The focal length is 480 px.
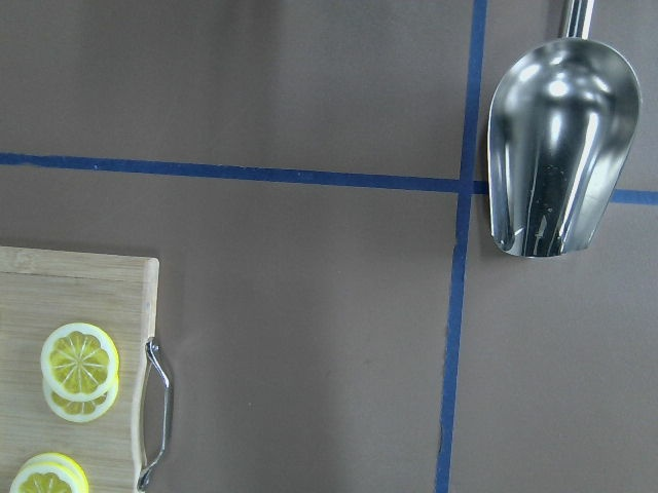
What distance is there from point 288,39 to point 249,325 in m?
0.224

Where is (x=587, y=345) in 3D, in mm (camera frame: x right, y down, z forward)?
(193, 76, 356)

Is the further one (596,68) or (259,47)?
(259,47)

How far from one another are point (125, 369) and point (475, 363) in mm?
265

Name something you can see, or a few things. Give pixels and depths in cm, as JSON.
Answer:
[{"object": "metal scoop", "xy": [555, 145], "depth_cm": 33.1}]

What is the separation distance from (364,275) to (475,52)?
0.189 meters

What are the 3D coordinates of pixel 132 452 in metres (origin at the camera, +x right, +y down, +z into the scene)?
(-0.151, 0.159, 0.362)

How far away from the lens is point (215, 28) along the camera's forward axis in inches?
14.63

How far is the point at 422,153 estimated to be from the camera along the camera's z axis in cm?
36.2

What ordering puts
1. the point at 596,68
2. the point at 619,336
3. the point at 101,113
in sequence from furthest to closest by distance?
the point at 101,113 → the point at 619,336 → the point at 596,68

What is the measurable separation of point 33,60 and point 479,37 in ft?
1.157

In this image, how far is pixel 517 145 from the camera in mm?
336

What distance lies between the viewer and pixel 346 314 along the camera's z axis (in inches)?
14.46

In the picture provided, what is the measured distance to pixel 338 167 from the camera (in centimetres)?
36.7

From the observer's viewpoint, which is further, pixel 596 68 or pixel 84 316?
pixel 84 316

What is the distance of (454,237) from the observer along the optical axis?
36.1 centimetres

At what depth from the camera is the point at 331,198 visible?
367 mm

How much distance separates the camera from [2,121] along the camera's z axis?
0.383 m
